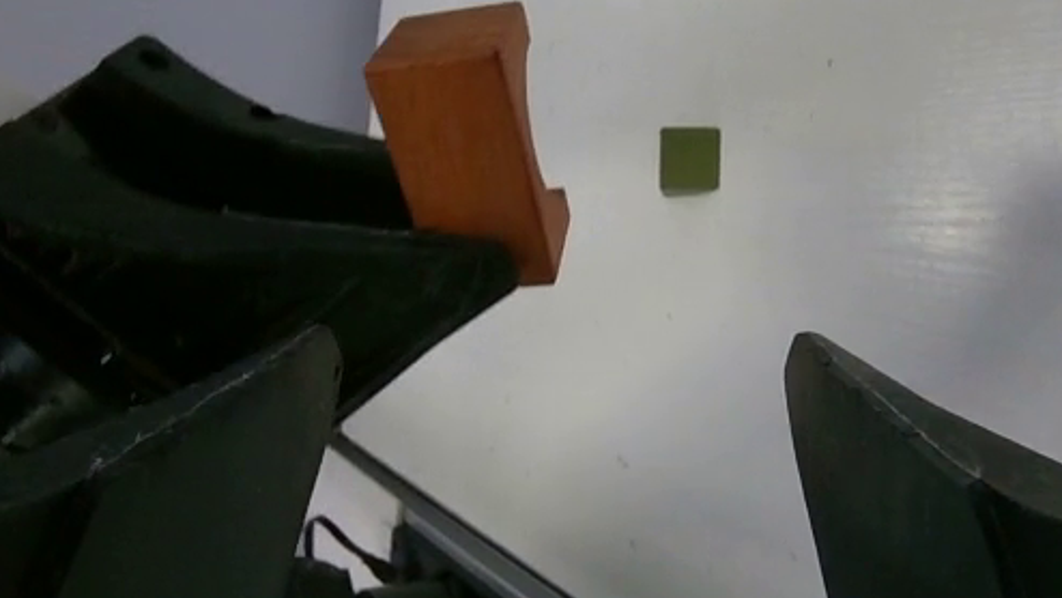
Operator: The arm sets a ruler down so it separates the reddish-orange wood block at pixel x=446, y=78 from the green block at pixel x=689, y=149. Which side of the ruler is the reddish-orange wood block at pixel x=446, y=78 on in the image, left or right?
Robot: left
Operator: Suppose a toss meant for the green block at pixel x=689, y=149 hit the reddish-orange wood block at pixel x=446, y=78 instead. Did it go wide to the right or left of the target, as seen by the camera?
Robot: left
